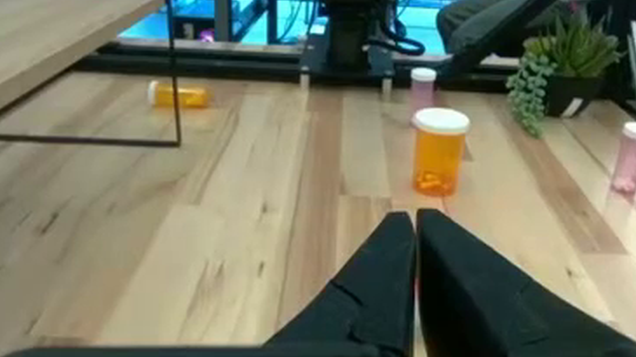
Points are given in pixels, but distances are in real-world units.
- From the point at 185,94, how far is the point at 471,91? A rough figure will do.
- 37 centimeters.
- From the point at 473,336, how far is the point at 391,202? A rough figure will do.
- 41 centimeters.
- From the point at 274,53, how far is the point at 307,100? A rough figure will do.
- 15 centimeters.
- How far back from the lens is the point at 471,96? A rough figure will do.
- 73 centimeters.
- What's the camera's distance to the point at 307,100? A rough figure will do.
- 69 centimeters.
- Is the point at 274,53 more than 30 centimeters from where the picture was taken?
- Yes.
